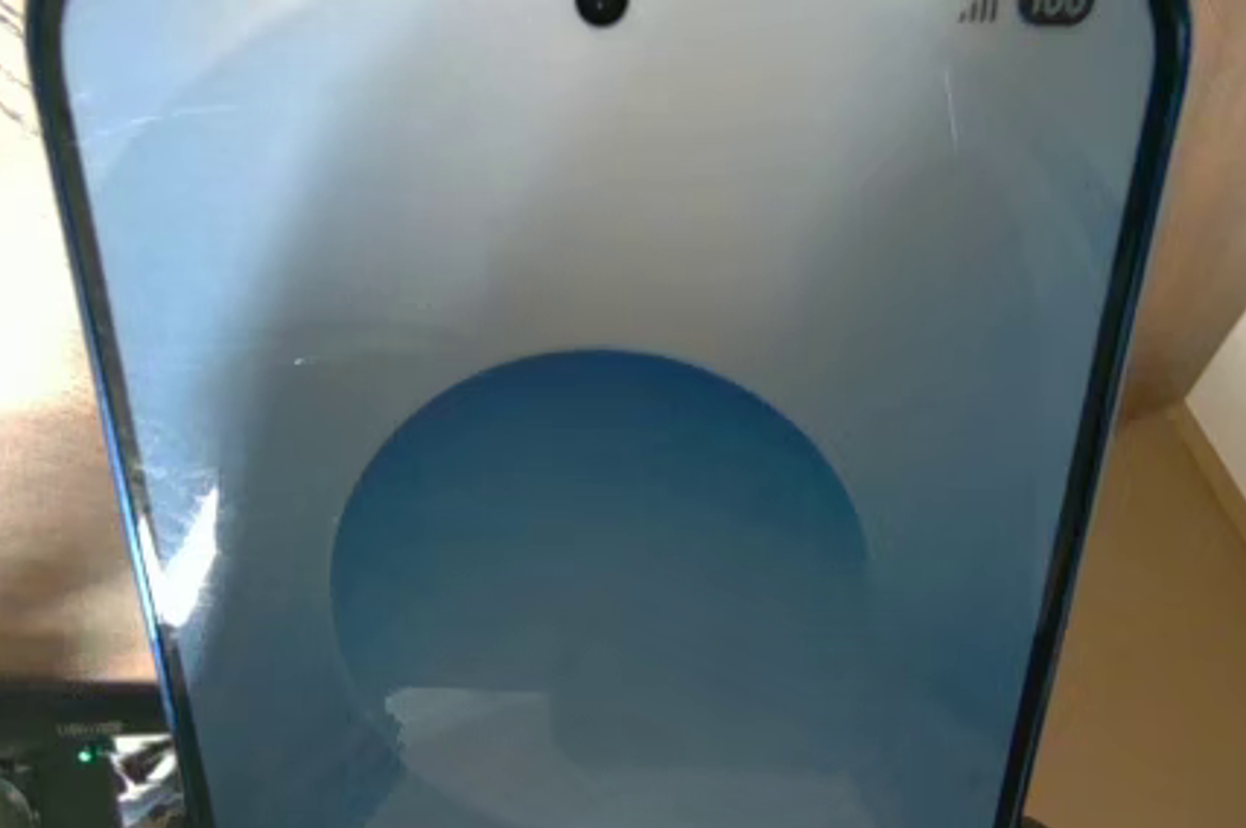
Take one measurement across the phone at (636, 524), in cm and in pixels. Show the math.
Actual size ~ 7.7 cm
Opposite edges: (129, 524), (1084, 524)
Size in pixels = 1084 - 129 = 955 px
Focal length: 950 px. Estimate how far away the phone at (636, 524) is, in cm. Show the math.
Distance = focal length * actual size / size in pixels = 950 * 7.7 / 955 = 7.7 cm
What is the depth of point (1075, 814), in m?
0.82
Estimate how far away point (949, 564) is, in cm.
7.8
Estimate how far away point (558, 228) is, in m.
0.07
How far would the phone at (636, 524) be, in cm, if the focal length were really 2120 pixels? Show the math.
Distance = focal length * actual size / size in pixels = 2120 * 7.7 / 955 = 17.1 cm
